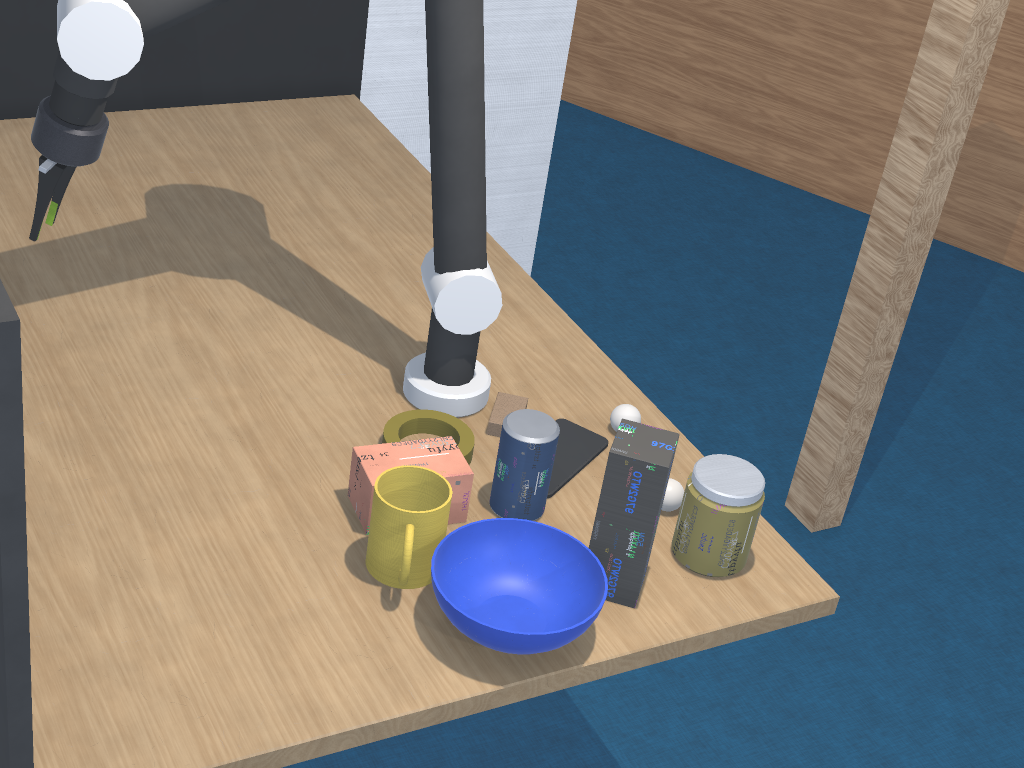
- Depth of the bowl near column 517, row 584 from the viewer?
- about 5.7 feet
- Range to the ball near column 624, row 413?
- about 6.6 feet
- Can you tell how far the point at column 401, row 437 is from the camera?
- about 6.4 feet
- Which is at less depth: the point at column 410, row 212 or the point at column 506, row 557?
- the point at column 506, row 557
